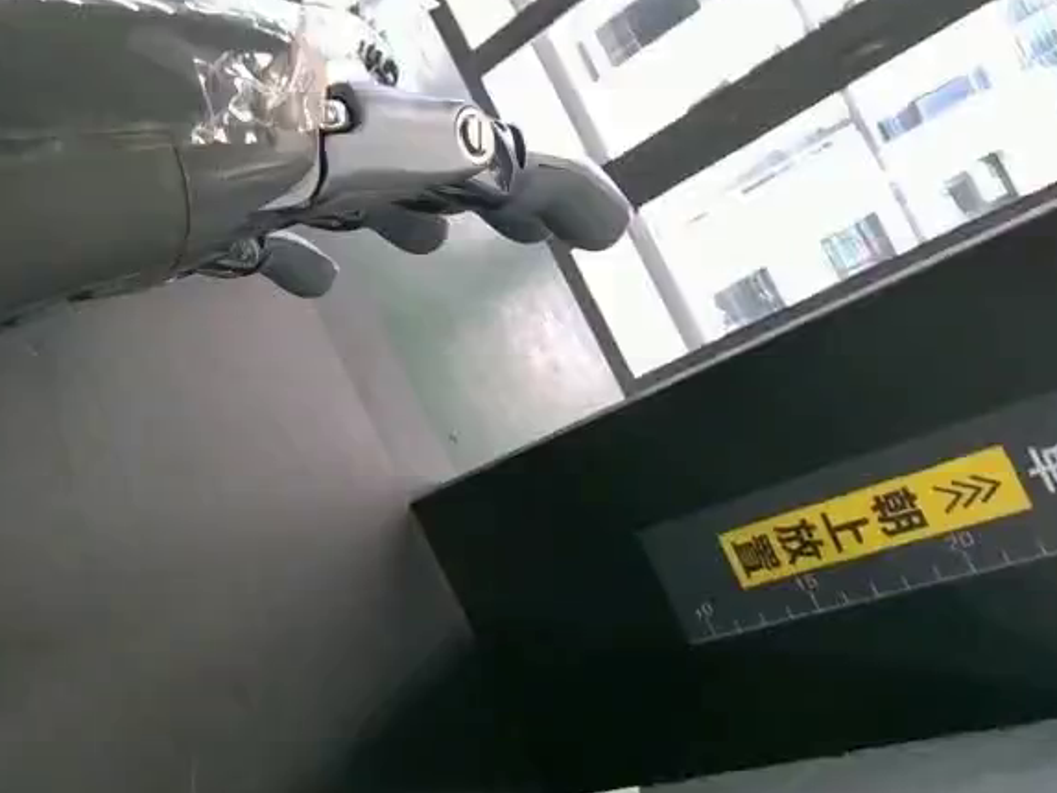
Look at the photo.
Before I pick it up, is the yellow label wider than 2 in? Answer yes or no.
no
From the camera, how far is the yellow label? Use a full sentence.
The depth of the yellow label is 9.5 in.
